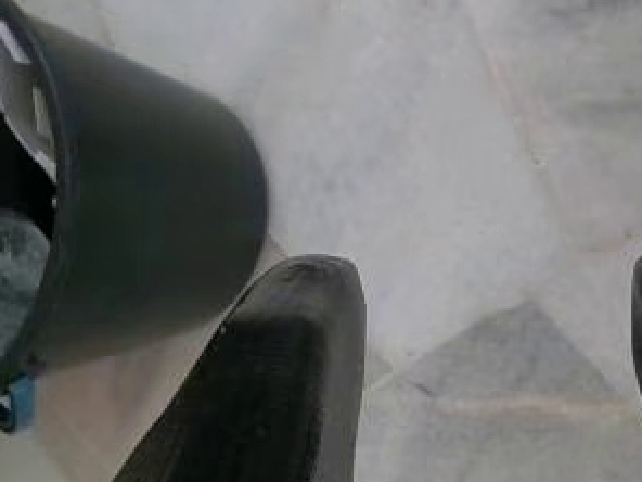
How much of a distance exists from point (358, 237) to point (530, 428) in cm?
20.3

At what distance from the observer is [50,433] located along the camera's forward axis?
886 millimetres

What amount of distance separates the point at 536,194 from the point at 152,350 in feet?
1.229

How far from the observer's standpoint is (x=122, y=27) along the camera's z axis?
838mm

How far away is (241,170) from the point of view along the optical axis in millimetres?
728

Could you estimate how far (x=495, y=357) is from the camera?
676mm

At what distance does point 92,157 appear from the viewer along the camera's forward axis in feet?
1.767

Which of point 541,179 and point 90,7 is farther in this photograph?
point 90,7

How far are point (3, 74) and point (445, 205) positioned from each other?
0.326m

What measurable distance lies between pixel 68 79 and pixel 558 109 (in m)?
0.343

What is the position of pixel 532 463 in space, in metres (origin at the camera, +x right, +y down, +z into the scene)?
(0.160, 0.168, 0.664)

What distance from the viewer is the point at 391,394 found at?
71.6cm

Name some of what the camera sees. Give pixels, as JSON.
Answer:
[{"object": "black rubbish bin", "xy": [148, 196]}]

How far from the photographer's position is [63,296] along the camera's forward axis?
53.0 cm

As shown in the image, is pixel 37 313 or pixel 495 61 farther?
pixel 495 61

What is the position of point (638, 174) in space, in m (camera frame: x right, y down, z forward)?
(0.231, -0.048, 0.626)

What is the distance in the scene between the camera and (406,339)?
709mm

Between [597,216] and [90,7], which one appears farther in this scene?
[90,7]
